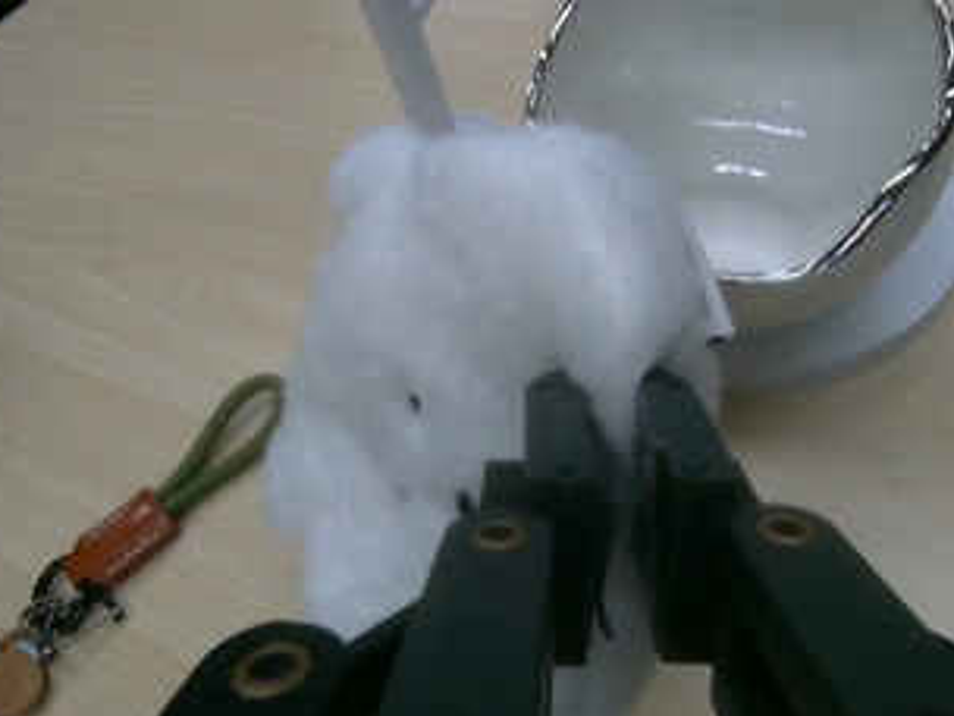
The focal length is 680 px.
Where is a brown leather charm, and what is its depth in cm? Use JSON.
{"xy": [120, 541], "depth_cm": 24.9}
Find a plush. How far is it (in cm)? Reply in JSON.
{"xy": [506, 271], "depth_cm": 11.6}
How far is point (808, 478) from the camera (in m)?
0.226
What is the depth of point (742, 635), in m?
0.071
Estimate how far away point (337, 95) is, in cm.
39.5
